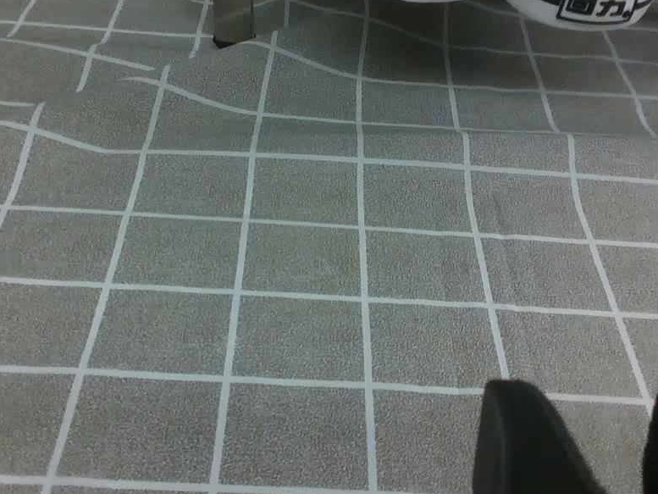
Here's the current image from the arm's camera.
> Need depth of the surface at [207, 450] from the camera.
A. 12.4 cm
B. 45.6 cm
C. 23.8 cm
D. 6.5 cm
C
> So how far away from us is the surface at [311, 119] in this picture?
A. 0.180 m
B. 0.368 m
B
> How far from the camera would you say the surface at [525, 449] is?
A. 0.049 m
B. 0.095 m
B
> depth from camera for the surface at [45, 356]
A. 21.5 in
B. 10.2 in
B
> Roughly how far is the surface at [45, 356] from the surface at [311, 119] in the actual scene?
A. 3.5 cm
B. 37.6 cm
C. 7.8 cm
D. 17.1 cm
D
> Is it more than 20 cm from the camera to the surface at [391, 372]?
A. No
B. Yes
B
